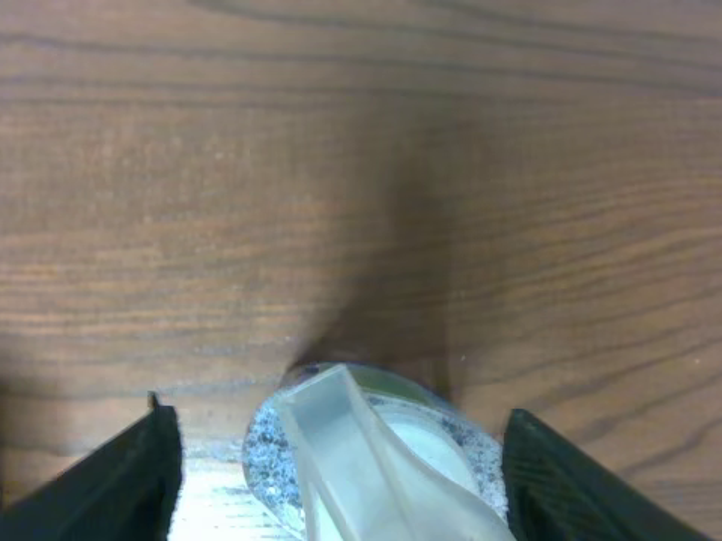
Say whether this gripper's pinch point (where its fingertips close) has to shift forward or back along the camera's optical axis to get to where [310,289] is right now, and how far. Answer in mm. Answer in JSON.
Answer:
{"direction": "forward", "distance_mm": 146}

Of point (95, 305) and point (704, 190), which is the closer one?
point (95, 305)

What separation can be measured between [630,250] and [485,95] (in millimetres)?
108

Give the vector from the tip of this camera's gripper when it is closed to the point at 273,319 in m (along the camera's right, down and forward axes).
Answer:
(-0.039, -0.010, 0.143)

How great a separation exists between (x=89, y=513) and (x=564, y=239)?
0.24 m

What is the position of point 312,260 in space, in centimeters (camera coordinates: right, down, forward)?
(-2.4, -0.5, 24.2)

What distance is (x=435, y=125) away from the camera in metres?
0.25

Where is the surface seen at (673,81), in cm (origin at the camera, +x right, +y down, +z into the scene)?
(16.4, -9.9, 26.0)

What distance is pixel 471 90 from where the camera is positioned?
255 mm

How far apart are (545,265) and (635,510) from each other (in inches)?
7.78

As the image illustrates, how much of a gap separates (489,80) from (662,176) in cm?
10.1

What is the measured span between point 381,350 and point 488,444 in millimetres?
101

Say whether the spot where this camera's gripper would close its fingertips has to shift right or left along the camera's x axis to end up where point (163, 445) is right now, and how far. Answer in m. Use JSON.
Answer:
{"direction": "left", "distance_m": 0.031}

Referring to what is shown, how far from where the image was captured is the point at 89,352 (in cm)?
23.2

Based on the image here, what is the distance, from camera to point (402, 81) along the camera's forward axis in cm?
25.4

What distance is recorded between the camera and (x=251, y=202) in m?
0.24

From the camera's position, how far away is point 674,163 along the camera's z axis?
10.07 inches

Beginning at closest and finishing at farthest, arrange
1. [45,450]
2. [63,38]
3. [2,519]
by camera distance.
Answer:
1. [2,519]
2. [45,450]
3. [63,38]

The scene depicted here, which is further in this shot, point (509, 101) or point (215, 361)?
point (509, 101)

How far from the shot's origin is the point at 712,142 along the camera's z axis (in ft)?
0.85

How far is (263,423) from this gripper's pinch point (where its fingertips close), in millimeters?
53

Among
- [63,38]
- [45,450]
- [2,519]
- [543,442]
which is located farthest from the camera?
[63,38]

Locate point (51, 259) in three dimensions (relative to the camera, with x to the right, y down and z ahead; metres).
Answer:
(-0.154, -0.006, 0.236)

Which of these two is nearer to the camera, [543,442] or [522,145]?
[543,442]

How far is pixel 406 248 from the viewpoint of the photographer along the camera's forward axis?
245 mm

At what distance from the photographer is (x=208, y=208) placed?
0.24 m

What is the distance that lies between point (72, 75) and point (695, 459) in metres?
0.37
